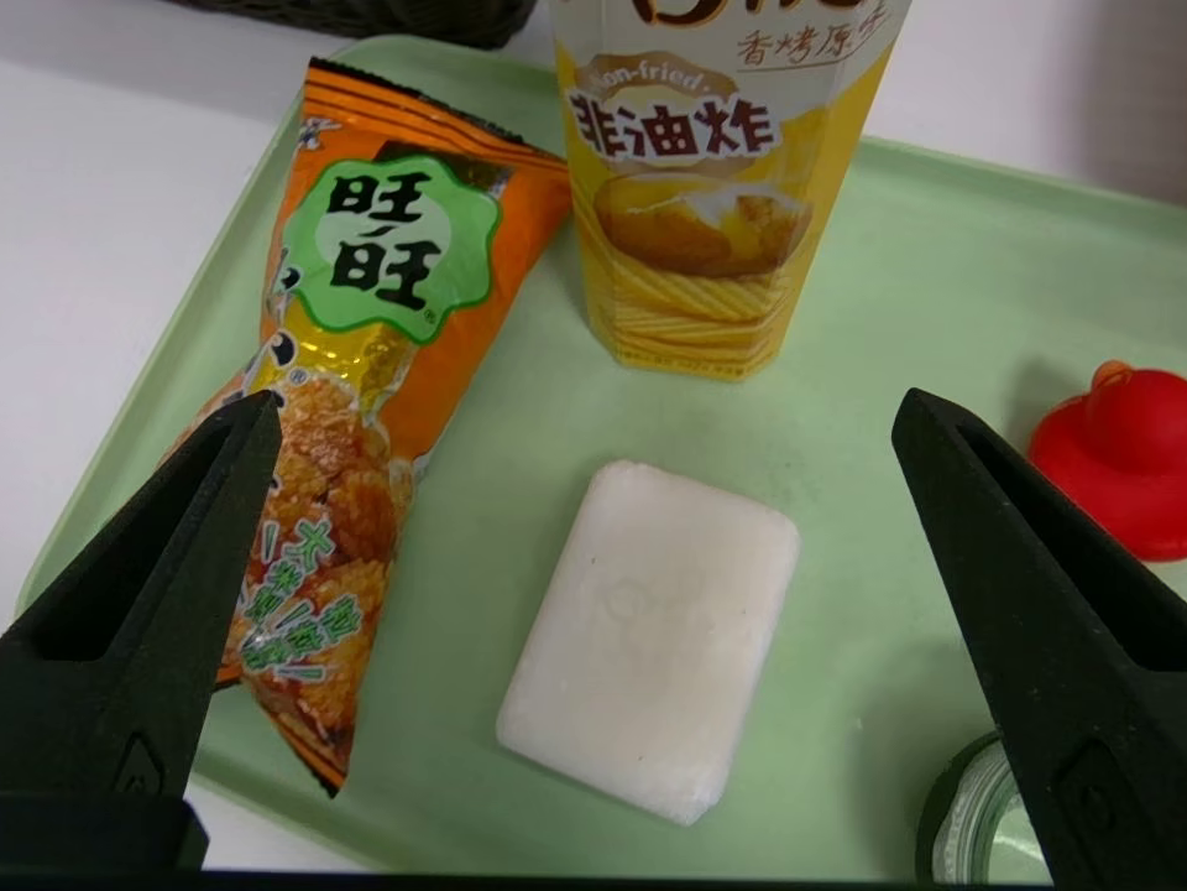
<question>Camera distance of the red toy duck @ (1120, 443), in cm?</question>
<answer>Around 20.5 centimetres</answer>
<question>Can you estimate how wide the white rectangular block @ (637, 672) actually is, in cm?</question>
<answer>Around 5.9 centimetres</answer>
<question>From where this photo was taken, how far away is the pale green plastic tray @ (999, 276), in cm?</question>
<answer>Around 26.2 centimetres</answer>
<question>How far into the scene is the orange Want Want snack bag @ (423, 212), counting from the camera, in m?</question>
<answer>Around 0.244 metres</answer>
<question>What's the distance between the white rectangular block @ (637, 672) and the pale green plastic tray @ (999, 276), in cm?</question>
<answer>Around 18.0 centimetres</answer>
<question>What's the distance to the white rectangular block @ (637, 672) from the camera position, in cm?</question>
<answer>Around 20.8 centimetres</answer>
